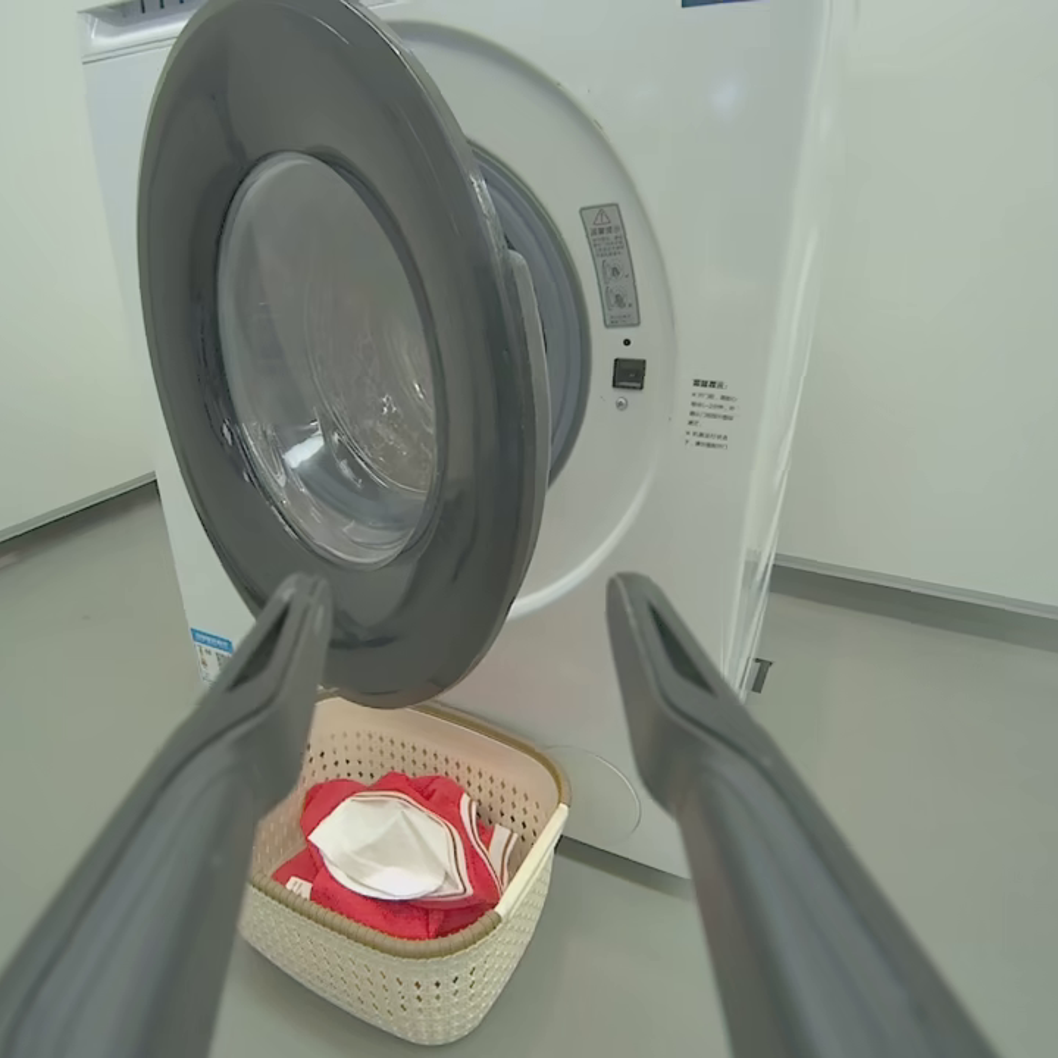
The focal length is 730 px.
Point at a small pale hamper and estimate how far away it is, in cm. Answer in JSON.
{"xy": [418, 986], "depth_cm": 48.1}
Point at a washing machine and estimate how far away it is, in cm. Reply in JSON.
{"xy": [463, 200], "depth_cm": 32.4}
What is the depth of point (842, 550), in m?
1.018
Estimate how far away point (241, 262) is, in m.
0.591
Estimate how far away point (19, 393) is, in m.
1.211
